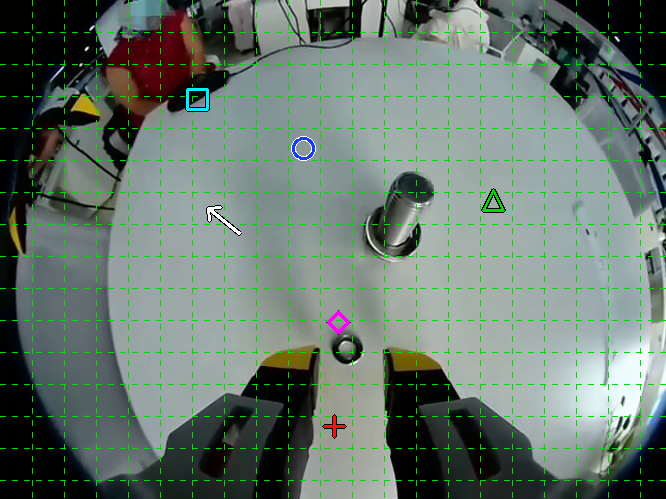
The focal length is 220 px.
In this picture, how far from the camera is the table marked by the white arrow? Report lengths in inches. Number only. 6.4
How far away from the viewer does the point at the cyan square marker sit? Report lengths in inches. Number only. 8.5
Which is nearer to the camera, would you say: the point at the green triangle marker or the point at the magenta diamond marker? point at the magenta diamond marker
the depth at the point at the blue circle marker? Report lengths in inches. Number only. 7.0
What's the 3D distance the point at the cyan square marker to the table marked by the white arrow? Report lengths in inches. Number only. 8.9
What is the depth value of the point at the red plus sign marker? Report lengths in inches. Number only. 4.6
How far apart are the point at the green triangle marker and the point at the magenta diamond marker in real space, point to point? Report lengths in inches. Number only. 6.7
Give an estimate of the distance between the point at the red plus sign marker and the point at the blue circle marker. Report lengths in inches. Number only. 8.7
